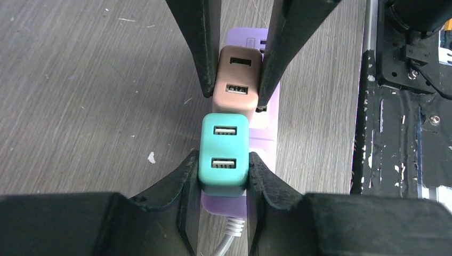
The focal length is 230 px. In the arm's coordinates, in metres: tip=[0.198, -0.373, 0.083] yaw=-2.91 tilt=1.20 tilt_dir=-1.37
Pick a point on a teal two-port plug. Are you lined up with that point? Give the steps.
Teal two-port plug: at (223, 166)
Going straight down, the gripper lands at: (222, 157)
Offset right in the picture ≈ -0.002 m
Offset up in the picture ≈ -0.011 m
Picture right, in the arm's axes = (cos(yaw), sin(yaw)) = (cos(-2.91), sin(-2.91)) = (-0.973, -0.230)
Picture up, in the arm's axes = (-sin(yaw), cos(yaw)) = (0.230, -0.973)
Move = offset right × picture right + offset up × picture up = -0.002 × (-0.973, -0.230) + (-0.011) × (0.230, -0.973) = (-0.001, 0.011) m
New position = tip + move = (0.198, -0.373) + (-0.001, 0.011) = (0.197, -0.362) m
Distance to move = √((-0.001)² + 0.011²) = 0.011 m
Lined up (within 0.02 m)? 0.011 < 0.02, so yes
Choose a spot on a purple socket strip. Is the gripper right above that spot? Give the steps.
Purple socket strip: at (248, 37)
Going straight down, the gripper lands at: (222, 157)
Offset right in the picture ≈ 0.022 m
Offset up in the picture ≈ 0.107 m
Picture right, in the arm's axes = (cos(yaw), sin(yaw)) = (cos(-2.91), sin(-2.91)) = (-0.973, -0.230)
Picture up, in the arm's axes = (-sin(yaw), cos(yaw)) = (0.230, -0.973)
Move = offset right × picture right + offset up × picture up = 0.022 × (-0.973, -0.230) + 0.107 × (0.230, -0.973) = (0.003, -0.109) m
New position = tip + move = (0.198, -0.373) + (0.003, -0.109) = (0.201, -0.482) m
Distance to move = √(0.003² + (-0.109)²) = 0.109 m
Lined up (within 0.02 m)? 0.109 ≥ 0.02, so no
